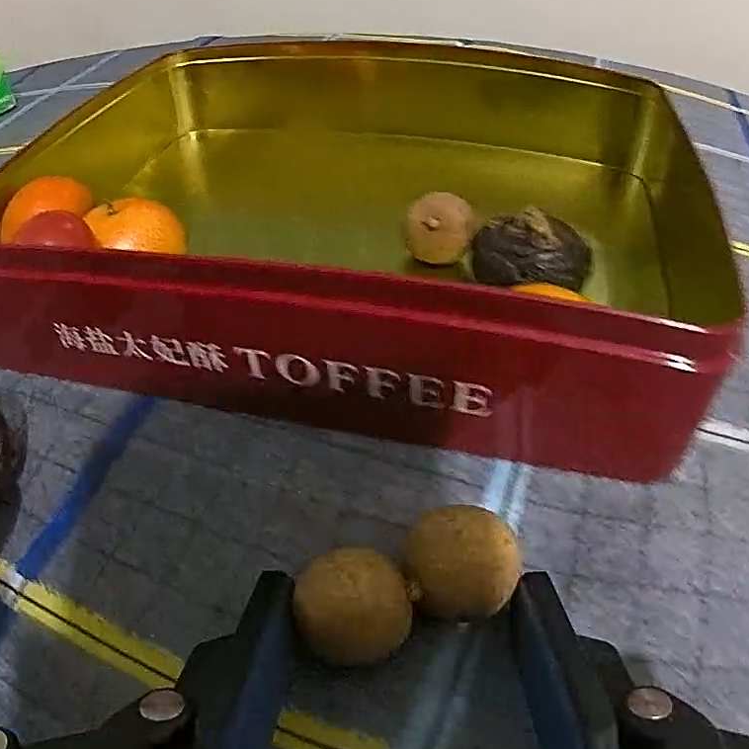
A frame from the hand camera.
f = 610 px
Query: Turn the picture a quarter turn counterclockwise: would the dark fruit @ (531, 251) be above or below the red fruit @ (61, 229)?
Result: above
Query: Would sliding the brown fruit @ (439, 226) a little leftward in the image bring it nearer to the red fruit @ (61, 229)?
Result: yes
